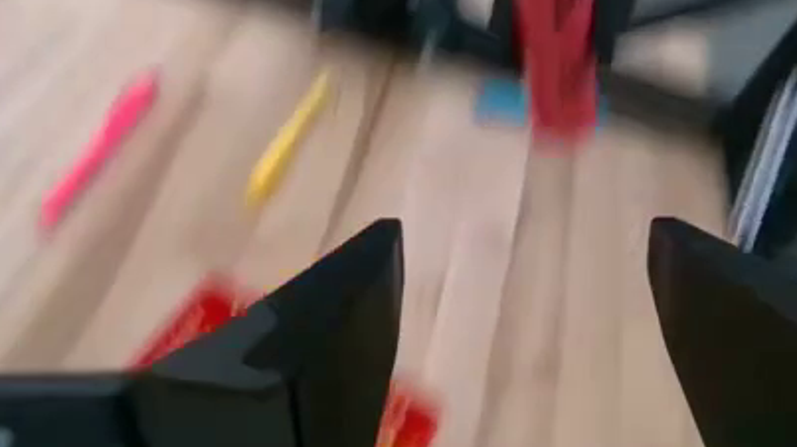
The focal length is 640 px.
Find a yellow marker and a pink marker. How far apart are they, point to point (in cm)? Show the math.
Yellow marker: at (267, 171), depth ≈ 47.4 cm
Pink marker: at (137, 97), depth ≈ 48.1 cm
Gap across the image ≈ 11.5 cm
Depth gap = 48.1 - 47.4 = 0.7 cm
Distance = sqrt(gap across the image^2 + depth gap^2) = sqrt(11.5^2 + 0.7^2) = 11.5 cm
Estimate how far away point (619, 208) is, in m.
0.554
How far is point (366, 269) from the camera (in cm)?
8.3
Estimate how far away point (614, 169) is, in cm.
58.3
